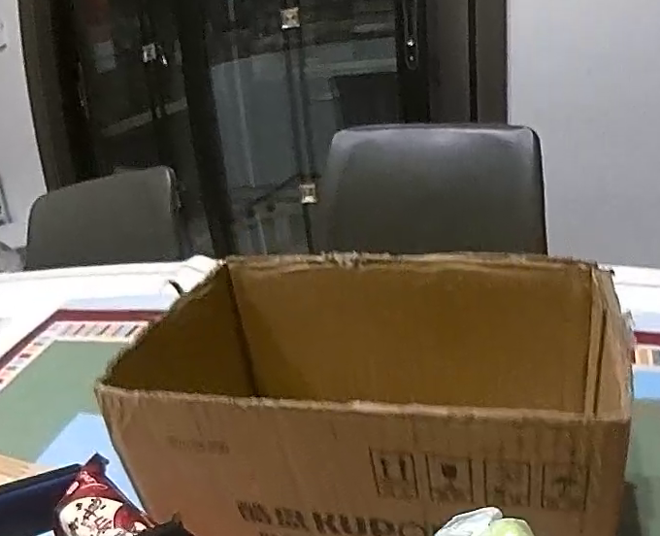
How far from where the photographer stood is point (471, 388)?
0.357 metres

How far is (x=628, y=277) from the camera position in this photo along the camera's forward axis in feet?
1.988

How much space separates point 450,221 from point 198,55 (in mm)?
1142

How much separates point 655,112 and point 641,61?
4.85 inches

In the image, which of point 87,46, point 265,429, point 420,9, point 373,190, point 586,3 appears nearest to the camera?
point 265,429

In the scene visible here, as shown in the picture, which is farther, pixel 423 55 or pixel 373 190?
pixel 423 55

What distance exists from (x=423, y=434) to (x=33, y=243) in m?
1.082

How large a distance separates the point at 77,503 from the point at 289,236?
1.726 metres

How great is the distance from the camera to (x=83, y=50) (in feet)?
6.319

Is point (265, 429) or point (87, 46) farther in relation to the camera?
point (87, 46)

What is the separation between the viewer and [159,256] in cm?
98.7

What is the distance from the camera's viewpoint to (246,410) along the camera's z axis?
0.227 m

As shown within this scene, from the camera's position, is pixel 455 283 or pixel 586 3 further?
pixel 586 3

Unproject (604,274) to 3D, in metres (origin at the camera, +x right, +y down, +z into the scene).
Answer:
(0.141, 0.000, 0.290)

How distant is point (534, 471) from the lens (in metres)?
0.194

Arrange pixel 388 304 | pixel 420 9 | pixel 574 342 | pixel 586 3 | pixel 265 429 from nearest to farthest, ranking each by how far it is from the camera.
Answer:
pixel 265 429
pixel 574 342
pixel 388 304
pixel 586 3
pixel 420 9

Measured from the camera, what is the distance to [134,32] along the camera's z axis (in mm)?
1812

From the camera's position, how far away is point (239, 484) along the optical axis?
0.248 m

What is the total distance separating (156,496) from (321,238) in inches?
31.20

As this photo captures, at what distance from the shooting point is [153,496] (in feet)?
0.903

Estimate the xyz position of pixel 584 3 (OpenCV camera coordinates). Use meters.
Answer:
(0.504, -0.612, 1.154)

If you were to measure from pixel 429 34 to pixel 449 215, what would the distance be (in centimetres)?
69.6

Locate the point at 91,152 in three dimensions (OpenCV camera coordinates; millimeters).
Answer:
(-905, -454, 2095)
